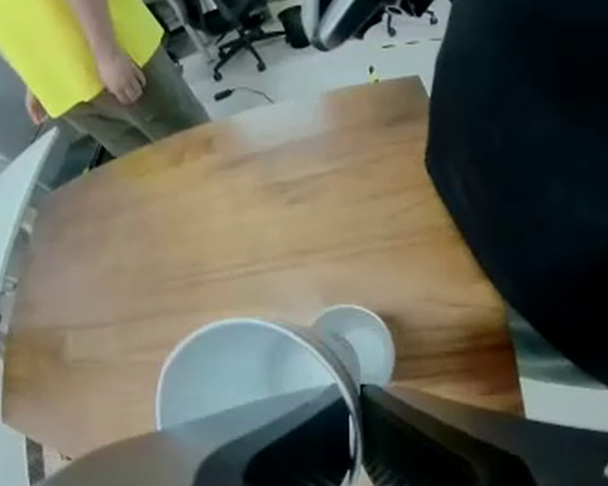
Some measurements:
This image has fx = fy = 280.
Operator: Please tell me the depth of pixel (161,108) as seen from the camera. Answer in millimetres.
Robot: I'd estimate 712mm.
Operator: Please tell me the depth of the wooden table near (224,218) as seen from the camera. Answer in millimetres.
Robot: I'd estimate 416mm.
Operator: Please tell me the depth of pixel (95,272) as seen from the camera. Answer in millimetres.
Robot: I'd estimate 469mm.
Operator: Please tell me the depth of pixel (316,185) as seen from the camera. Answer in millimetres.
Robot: I'd estimate 389mm.
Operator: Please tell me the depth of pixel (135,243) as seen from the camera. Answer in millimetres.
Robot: I'd estimate 458mm.
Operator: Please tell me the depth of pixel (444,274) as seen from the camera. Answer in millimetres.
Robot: I'd estimate 291mm.
